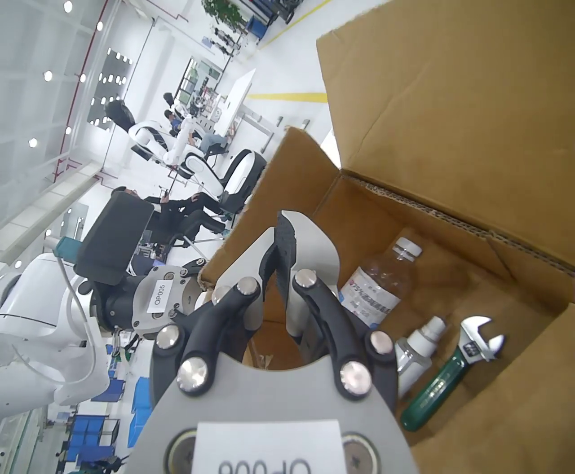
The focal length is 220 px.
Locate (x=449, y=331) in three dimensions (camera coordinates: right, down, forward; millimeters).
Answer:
(187, 113, 223)

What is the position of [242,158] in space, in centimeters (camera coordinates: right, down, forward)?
(-38.0, -70.7, 214.0)

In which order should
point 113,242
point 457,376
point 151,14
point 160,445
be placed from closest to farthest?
point 160,445
point 113,242
point 457,376
point 151,14

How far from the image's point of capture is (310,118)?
2001mm

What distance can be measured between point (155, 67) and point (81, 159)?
325.2 centimetres

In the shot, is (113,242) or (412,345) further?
(412,345)

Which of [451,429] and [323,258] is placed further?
[451,429]

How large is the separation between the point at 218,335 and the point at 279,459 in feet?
0.113

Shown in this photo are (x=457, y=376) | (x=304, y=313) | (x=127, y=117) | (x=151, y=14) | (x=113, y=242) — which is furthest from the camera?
(x=151, y=14)

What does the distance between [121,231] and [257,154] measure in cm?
204.1

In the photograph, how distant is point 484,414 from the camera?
0.563 ft

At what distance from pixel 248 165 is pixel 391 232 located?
1913 millimetres

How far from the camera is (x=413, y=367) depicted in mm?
225

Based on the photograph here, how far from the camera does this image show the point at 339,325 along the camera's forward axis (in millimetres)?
69

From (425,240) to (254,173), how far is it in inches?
75.10

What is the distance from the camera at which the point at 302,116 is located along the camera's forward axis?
2.142 metres

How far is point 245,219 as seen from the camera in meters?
0.208

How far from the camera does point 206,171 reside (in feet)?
6.772

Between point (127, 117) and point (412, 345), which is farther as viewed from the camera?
point (127, 117)

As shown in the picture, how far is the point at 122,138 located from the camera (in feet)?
18.623

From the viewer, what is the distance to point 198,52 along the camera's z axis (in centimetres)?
513.3

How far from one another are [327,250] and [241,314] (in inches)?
1.79

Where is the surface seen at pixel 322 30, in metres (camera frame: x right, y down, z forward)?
(0.508, -2.373, 2.420)
